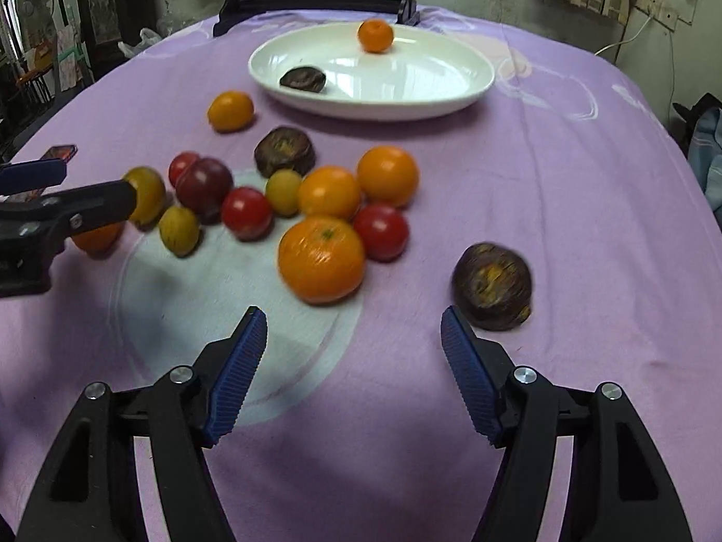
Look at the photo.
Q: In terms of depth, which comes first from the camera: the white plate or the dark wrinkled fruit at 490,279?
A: the dark wrinkled fruit
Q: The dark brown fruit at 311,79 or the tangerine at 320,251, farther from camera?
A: The dark brown fruit is the more distant one.
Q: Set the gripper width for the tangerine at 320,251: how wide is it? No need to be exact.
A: Something like 4 centimeters.
